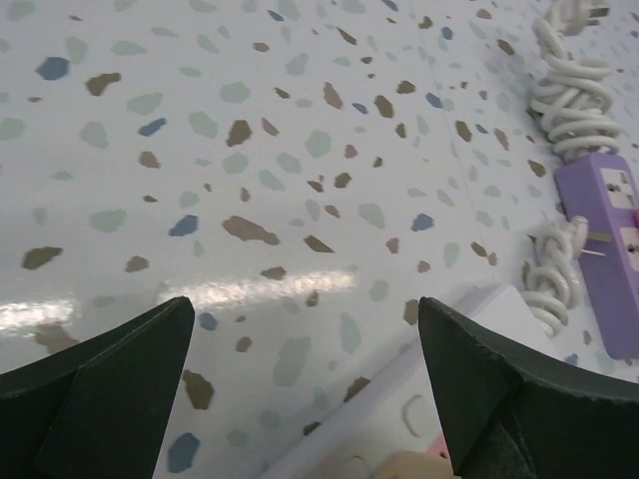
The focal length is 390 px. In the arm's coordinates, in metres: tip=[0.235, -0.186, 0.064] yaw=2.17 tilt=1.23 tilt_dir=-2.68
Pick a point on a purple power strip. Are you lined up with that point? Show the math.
Purple power strip: at (595, 185)
Going straight down, the gripper lands at: (269, 327)
Offset right in the picture ≈ 0.241 m
Offset up in the picture ≈ 0.115 m
Picture right, in the arm's axes = (cos(yaw), sin(yaw)) = (cos(2.17), sin(2.17)) = (-0.564, 0.826)
Picture up, in the arm's axes = (-sin(yaw), cos(yaw)) = (-0.826, -0.564)
Move = offset right · picture right + offset up · picture up = 0.241 · (-0.564, 0.826) + 0.115 · (-0.826, -0.564) = (-0.231, 0.134) m
Goal = tip + move = (0.235, -0.186) + (-0.231, 0.134) = (0.004, -0.052) m
Distance to move = √((-0.231)² + 0.134²) = 0.267 m
Lined up (within 0.02 m)? 0.267 ≥ 0.02, so no
